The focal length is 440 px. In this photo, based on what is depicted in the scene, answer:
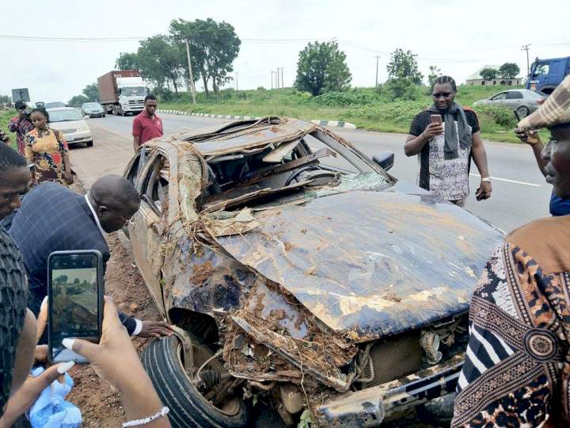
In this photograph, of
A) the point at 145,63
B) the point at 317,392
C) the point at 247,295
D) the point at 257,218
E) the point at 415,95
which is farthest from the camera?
the point at 145,63

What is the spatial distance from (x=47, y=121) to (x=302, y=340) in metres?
5.63

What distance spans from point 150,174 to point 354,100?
85.5 ft

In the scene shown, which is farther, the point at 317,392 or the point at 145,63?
the point at 145,63

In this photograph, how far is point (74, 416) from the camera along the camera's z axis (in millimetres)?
2092

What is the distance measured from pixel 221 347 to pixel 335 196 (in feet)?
4.40

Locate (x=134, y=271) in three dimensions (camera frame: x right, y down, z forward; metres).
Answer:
(-1.66, 0.64, 4.85)

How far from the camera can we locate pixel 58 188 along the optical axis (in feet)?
8.04

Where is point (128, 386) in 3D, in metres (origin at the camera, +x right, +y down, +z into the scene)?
(-0.41, 0.45, 1.13)

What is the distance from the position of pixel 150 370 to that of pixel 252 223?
102cm

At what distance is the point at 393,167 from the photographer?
29.2ft

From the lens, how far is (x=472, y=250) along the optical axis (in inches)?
98.6

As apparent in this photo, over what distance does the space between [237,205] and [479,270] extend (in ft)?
5.39

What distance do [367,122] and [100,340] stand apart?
18063 millimetres

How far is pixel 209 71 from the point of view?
5259 cm

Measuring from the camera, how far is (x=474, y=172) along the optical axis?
27.6ft

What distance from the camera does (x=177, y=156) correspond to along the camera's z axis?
333cm

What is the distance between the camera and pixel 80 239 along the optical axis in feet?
7.29

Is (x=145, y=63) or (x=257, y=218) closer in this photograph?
(x=257, y=218)

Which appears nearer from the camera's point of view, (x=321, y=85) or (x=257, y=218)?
(x=257, y=218)

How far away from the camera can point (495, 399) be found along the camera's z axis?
94 cm

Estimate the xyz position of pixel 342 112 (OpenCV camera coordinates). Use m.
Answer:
(2.97, -5.22, 22.61)

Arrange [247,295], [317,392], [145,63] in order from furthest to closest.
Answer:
[145,63], [247,295], [317,392]
